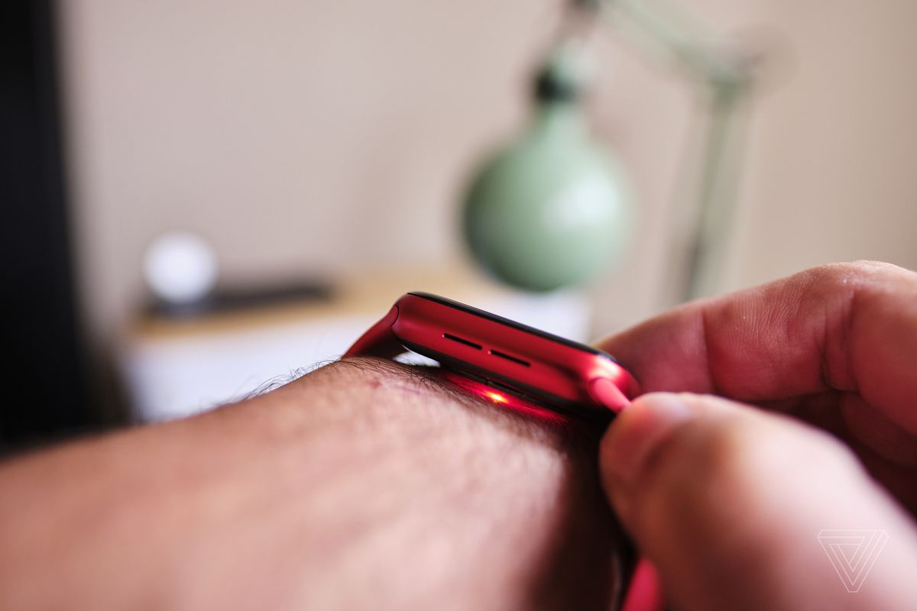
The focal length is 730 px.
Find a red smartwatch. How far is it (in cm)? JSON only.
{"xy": [501, 355], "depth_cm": 11.7}
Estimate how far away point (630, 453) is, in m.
0.11
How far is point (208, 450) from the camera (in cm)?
10.1
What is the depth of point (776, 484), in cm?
9.2
